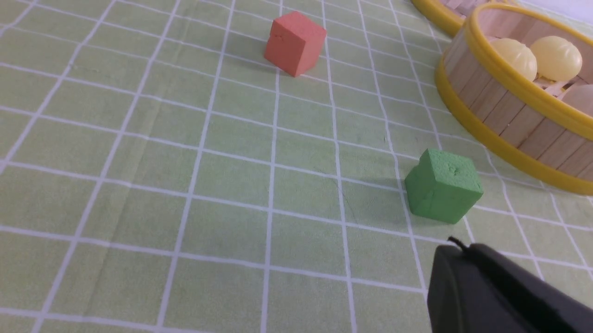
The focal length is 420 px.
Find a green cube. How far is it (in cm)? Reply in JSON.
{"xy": [443, 186], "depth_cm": 26.8}
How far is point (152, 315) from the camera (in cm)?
18.8
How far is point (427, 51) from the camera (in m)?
0.469
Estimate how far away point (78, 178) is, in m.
0.223
